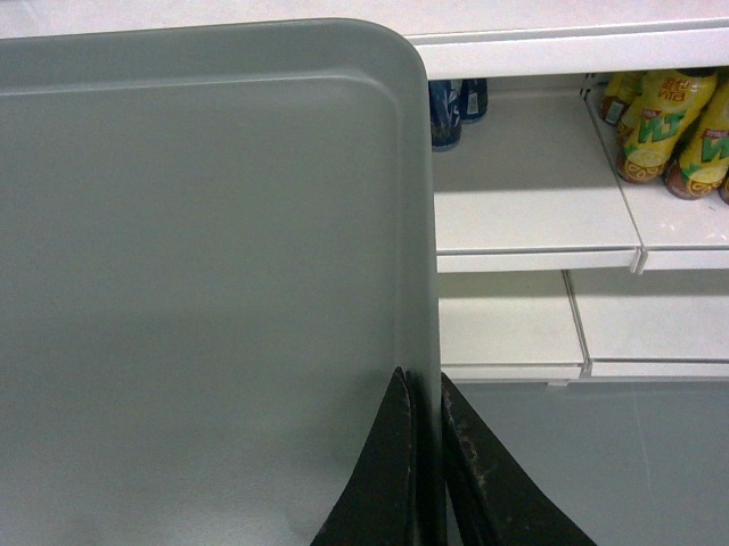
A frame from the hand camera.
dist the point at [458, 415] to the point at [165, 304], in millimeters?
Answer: 80 mm
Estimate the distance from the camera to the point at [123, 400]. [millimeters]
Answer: 107 mm
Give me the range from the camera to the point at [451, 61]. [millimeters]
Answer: 386 mm
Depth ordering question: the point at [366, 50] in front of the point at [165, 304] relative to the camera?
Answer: no
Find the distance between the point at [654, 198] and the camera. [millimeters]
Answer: 659 mm
